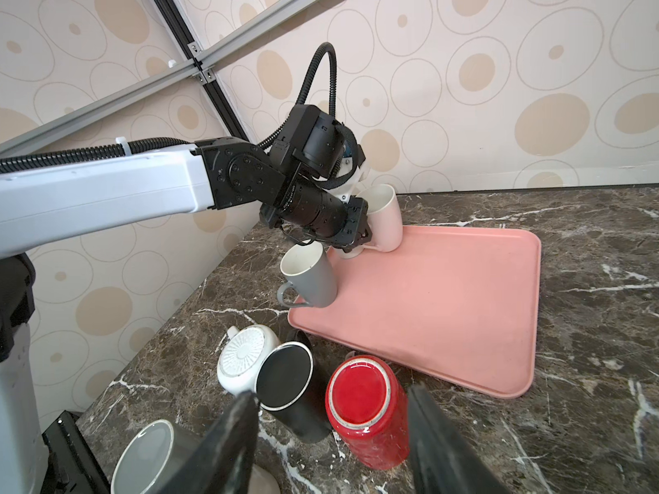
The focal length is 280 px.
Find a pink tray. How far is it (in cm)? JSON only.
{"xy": [451, 308], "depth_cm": 41.6}
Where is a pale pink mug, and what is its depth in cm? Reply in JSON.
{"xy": [384, 217], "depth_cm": 46.9}
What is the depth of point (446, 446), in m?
0.067
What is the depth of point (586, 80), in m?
0.430
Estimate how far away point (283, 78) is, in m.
0.686
